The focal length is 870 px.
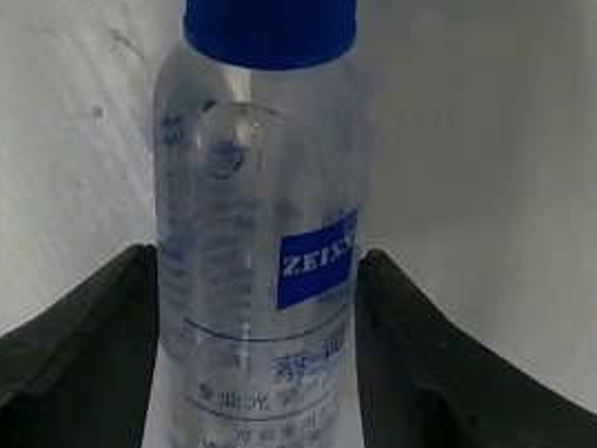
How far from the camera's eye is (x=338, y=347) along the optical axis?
0.142 meters

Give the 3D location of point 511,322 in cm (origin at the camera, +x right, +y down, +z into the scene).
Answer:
(4.0, 1.8, 16.5)

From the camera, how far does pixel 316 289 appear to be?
12.9 cm

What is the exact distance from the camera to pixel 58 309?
0.113m

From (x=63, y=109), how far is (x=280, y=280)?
0.048 metres

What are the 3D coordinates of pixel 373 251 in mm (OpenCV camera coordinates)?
(12, 4, 143)

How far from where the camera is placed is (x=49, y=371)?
3.60 inches

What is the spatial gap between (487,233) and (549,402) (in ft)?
0.230

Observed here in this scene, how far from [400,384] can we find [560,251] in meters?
0.073

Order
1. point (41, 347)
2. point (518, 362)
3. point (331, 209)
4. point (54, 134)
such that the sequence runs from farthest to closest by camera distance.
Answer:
point (518, 362), point (54, 134), point (331, 209), point (41, 347)

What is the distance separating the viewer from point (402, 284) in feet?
0.406

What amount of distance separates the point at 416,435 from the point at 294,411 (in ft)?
0.212

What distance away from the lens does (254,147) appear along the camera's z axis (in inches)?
4.47

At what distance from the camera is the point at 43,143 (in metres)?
0.146

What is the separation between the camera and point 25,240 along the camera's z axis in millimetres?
160

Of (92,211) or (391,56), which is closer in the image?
(391,56)

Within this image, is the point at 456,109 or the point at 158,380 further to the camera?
the point at 158,380

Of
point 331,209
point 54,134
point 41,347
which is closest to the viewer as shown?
point 41,347

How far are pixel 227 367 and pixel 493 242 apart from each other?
0.172 feet

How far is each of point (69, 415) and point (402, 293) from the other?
48 mm

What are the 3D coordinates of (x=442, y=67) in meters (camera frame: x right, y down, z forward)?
(0.022, -0.024, 0.133)

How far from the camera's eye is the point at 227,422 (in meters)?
0.140

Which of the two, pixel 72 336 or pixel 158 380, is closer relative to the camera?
pixel 72 336
